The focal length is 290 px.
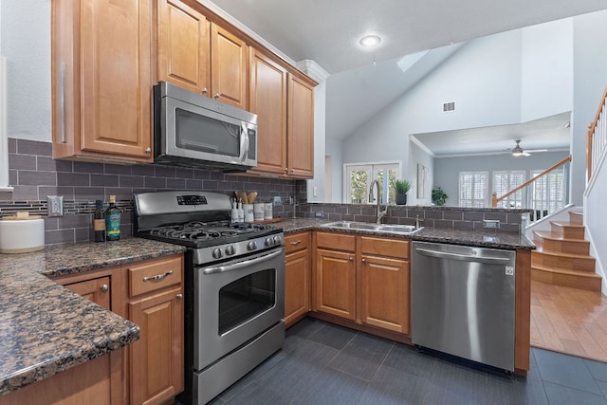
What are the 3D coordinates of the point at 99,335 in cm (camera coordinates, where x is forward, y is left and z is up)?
(59, 42, -27)

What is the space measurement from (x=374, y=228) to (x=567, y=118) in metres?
5.06

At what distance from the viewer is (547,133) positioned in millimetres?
6539

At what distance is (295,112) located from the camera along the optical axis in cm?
297

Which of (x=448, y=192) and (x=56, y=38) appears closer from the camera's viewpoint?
(x=56, y=38)

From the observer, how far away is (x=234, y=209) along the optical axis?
2.53 m

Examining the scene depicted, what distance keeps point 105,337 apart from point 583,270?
5.11 meters

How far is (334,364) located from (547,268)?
358 centimetres

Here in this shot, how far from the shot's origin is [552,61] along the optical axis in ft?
17.1

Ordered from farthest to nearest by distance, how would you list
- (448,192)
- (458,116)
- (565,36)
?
(448,192) → (458,116) → (565,36)

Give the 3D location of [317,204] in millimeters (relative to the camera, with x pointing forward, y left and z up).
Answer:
(3320, -157, -22)

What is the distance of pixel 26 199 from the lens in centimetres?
152

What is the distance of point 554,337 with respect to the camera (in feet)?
7.77

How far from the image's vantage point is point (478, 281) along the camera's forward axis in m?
1.91

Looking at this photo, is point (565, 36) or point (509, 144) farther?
point (509, 144)

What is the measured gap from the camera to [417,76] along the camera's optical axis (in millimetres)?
6652

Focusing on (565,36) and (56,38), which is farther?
(565,36)

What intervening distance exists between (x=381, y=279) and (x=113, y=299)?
1.78m

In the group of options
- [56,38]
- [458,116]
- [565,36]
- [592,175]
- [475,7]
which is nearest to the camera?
[56,38]

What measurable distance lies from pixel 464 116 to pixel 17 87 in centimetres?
701

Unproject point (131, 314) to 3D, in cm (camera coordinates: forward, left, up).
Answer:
(136, 81, -53)

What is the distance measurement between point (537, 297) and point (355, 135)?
5.48m

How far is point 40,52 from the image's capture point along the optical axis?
5.15ft
